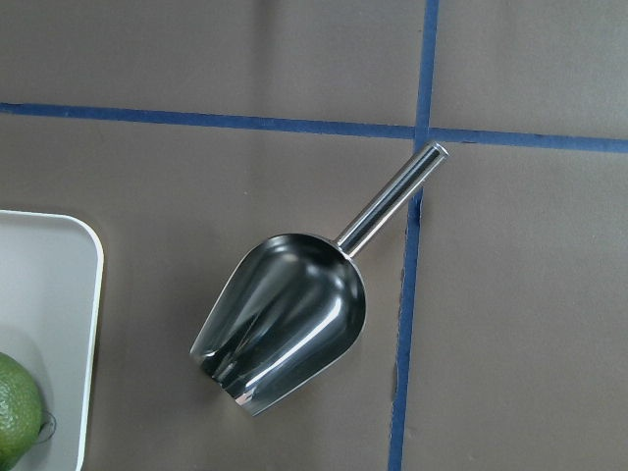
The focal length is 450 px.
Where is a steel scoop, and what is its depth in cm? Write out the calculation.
Location: (286, 324)
Edge pixels: (217, 382), (446, 152)
Span in pixels = √((446 - 217)² + (382 - 152)²) = 325 px
True span ≈ 23.6 cm
Distance from the camera = focal length · true span / span in pixels = 450 · 23.6 / 325 = 32.7 cm
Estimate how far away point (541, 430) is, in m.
0.34
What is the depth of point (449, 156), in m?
0.35
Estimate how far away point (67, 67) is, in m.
0.38
